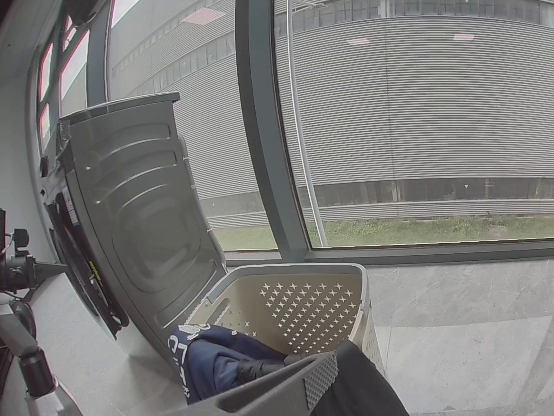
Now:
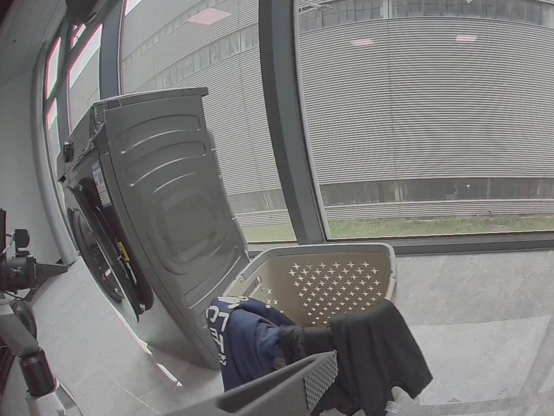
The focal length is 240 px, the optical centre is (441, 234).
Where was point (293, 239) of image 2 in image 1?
[274, 248]
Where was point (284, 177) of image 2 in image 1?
[262, 185]
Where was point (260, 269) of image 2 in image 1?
[228, 290]
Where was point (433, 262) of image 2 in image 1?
[422, 274]
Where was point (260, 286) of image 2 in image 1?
[228, 308]
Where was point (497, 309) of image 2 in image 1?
[489, 328]
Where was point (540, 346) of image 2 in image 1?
[532, 370]
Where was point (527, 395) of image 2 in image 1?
out of view
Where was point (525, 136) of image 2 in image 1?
[521, 137]
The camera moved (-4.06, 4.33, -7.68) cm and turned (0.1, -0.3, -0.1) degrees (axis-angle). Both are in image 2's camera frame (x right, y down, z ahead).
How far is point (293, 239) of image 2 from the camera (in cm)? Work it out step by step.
Same point in image 1: (274, 248)
Lens distortion: too large to triangulate
Depth ≈ 119.2 cm
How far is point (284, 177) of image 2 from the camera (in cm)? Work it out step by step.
Same point in image 1: (262, 185)
Lens distortion: too large to triangulate
Depth ≈ 88.5 cm
